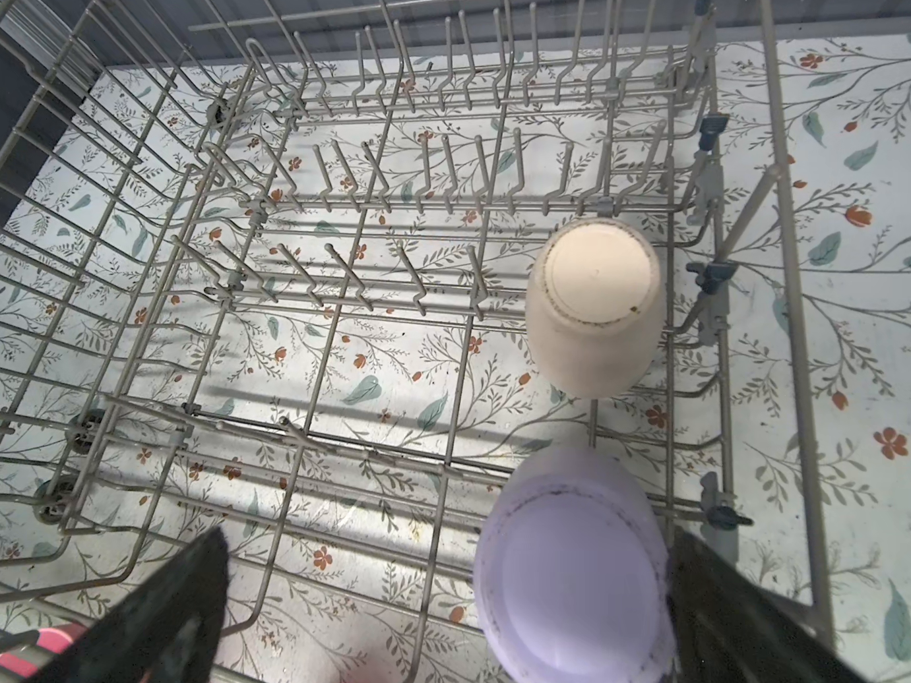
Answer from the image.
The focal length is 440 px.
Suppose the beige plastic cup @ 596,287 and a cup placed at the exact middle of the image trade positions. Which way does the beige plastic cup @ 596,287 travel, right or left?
Left
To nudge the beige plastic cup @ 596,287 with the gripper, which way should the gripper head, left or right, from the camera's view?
Right
